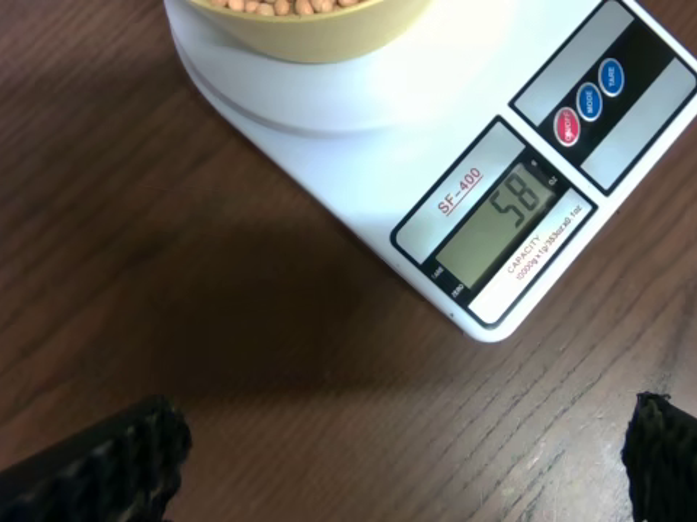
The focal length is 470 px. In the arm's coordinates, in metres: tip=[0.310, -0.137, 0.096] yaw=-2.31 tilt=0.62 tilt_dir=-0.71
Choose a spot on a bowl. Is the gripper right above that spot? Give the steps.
Bowl: at (327, 36)
Spot straight below the gripper: (412, 383)
Offset right in the image ≈ -0.026 m
Offset up in the image ≈ 0.109 m
Image right, in the arm's axes = (cos(yaw), sin(yaw)) = (cos(-2.31), sin(-2.31)) = (-0.674, -0.739)
Image up, in the arm's axes = (-sin(yaw), cos(yaw)) = (0.739, -0.674)
Move = offset right × image right + offset up × image up = -0.026 × (-0.674, -0.739) + 0.109 × (0.739, -0.674) = (0.098, -0.054) m
Goal = tip + move = (0.310, -0.137) + (0.098, -0.054) = (0.408, -0.191) m
Distance to move = √(0.098² + (-0.054)²) = 0.112 m
Lined up (within 0.02 m)? 0.112 ≥ 0.02, so no
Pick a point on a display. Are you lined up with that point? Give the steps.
Display: at (520, 197)
Spot straight below the gripper: (412, 383)
Offset right in the image ≈ 0.042 m
Offset up in the image ≈ 0.074 m
Image right, in the arm's axes = (cos(yaw), sin(yaw)) = (cos(-2.31), sin(-2.31)) = (-0.674, -0.739)
Image up, in the arm's axes = (-sin(yaw), cos(yaw)) = (0.739, -0.674)
Move = offset right × image right + offset up × image up = 0.042 × (-0.674, -0.739) + 0.074 × (0.739, -0.674) = (0.026, -0.081) m
Goal = tip + move = (0.310, -0.137) + (0.026, -0.081) = (0.336, -0.218) m
Distance to move = √(0.026² + (-0.081)²) = 0.085 m
Lined up (within 0.02 m)? 0.085 ≥ 0.02, so no
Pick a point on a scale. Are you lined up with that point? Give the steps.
Scale: at (472, 139)
Spot straight below the gripper: (412, 383)
Offset right in the image ≈ 0.024 m
Offset up in the image ≈ 0.096 m
Image right, in the arm's axes = (cos(yaw), sin(yaw)) = (cos(-2.31), sin(-2.31)) = (-0.674, -0.739)
Image up, in the arm's axes = (-sin(yaw), cos(yaw)) = (0.739, -0.674)
Move = offset right × image right + offset up × image up = 0.024 × (-0.674, -0.739) + 0.096 × (0.739, -0.674) = (0.055, -0.082) m
Goal = tip + move = (0.310, -0.137) + (0.055, -0.082) = (0.365, -0.219) m
Distance to move = √(0.055² + (-0.082)²) = 0.099 m
Lined up (within 0.02 m)? 0.099 ≥ 0.02, so no
